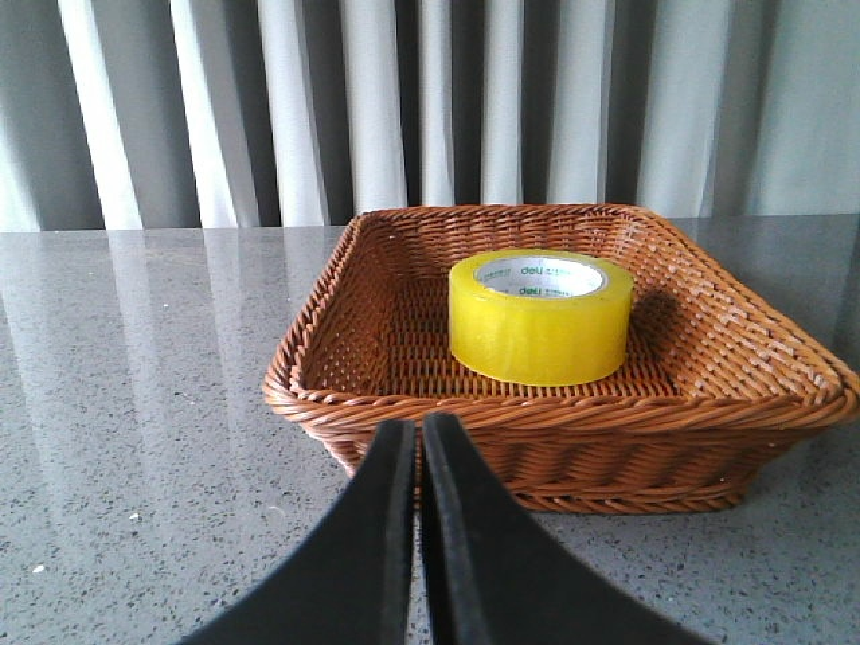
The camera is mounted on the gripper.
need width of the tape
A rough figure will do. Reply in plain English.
The width across the tape works out to 11 centimeters.
